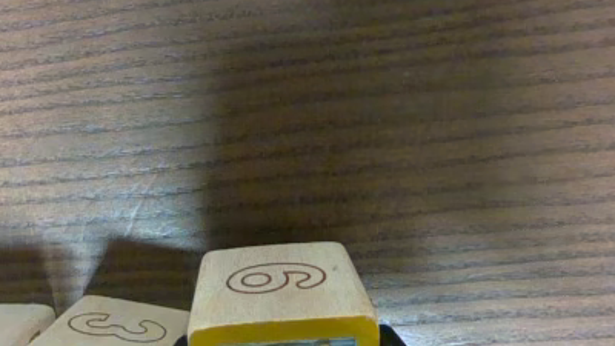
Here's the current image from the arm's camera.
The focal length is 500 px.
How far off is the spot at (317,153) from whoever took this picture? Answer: The depth is 4.3 inches.
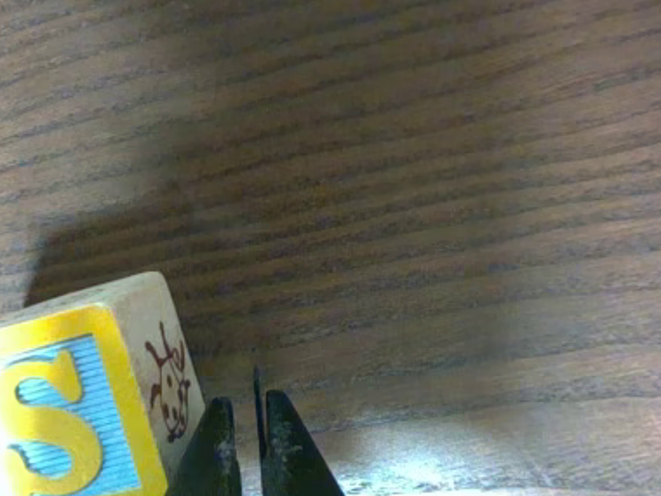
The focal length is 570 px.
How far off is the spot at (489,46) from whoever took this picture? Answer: The depth is 4.0 inches.
